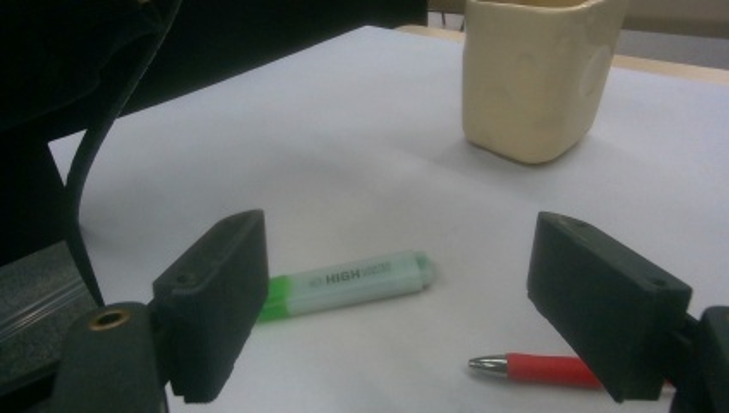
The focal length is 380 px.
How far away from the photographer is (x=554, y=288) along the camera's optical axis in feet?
0.302

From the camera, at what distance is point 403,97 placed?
410mm

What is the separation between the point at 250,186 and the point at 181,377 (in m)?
0.259

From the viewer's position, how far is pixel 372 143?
1.121ft

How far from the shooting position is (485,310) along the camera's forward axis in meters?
0.196

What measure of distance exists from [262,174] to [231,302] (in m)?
0.263

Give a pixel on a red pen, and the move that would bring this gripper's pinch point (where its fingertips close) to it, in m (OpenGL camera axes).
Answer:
[539,367], offset (0.067, -0.063, -0.048)

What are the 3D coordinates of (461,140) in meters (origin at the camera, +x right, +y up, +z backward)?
(0.085, 0.058, -0.327)

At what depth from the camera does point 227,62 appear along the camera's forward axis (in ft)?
2.129

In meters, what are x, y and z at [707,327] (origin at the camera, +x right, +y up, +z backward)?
(0.057, -0.020, -0.061)

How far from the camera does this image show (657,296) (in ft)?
0.215

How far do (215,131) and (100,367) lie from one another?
387 mm

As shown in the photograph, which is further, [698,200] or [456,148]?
[456,148]

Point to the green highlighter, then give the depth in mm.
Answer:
[348, 284], 203 mm

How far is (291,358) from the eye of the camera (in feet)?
0.620

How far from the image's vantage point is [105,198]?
327 mm

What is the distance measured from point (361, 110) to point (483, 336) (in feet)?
0.903

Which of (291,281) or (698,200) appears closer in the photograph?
(291,281)

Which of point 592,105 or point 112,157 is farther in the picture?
point 112,157
